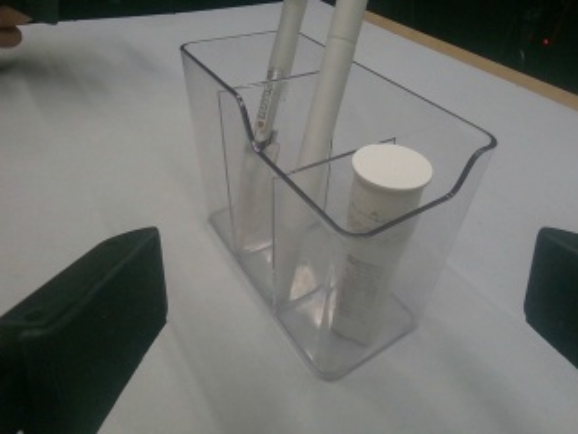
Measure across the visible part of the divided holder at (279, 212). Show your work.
Actual span ≈ 12.7 cm
Opposite edges: (197, 145), (439, 272)
Span in the image = √((439 − 197)² + (272 − 145)²) = 273 px
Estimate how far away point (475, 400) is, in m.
0.164
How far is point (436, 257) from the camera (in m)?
0.148
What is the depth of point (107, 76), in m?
0.384
